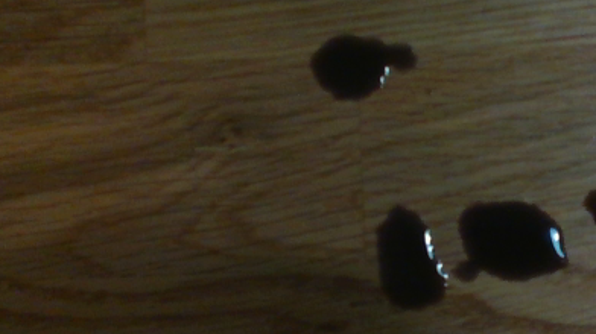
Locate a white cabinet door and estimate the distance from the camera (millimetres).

No white cabinet door in this image.

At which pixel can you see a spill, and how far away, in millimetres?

[510, 237], 223 millimeters

